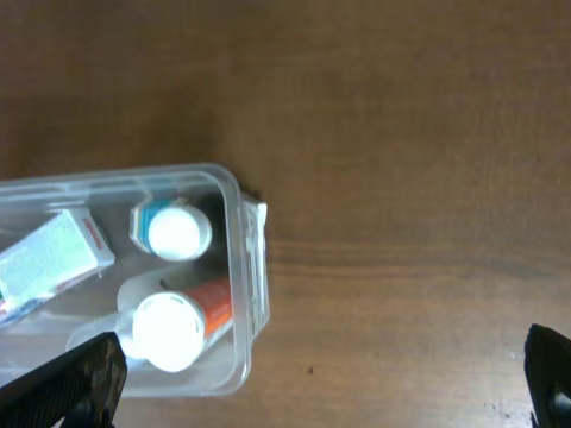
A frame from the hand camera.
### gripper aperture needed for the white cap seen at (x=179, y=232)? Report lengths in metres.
0.033 m

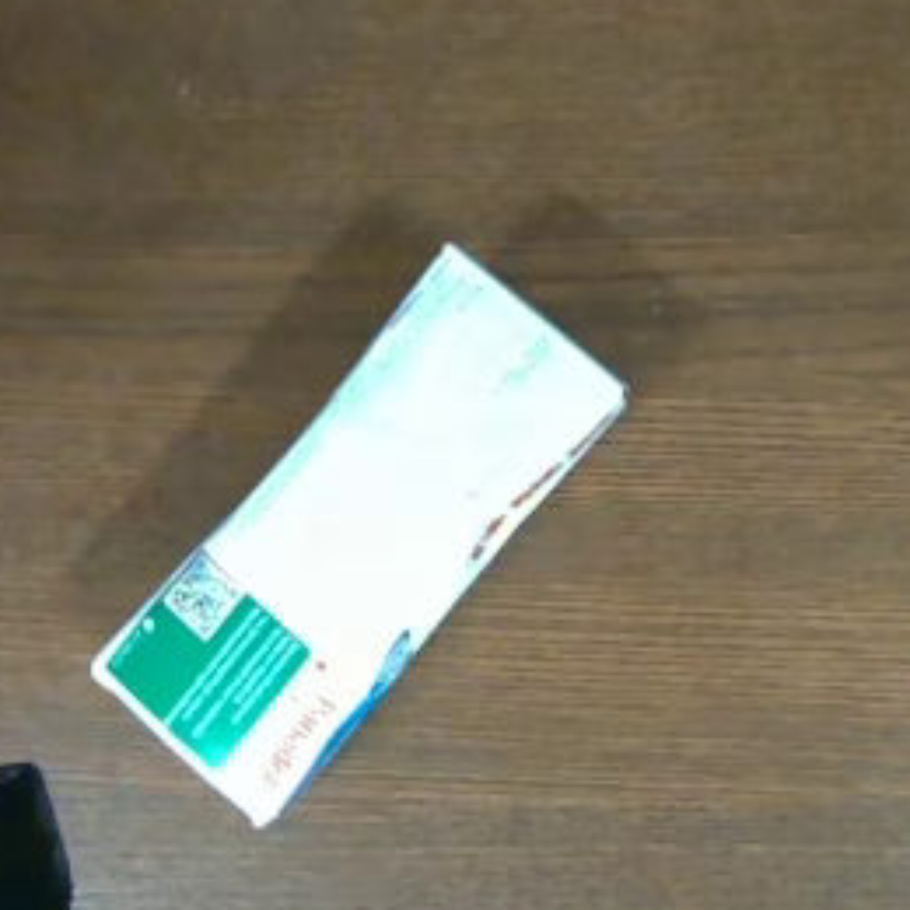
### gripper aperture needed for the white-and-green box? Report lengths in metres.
0.047 m

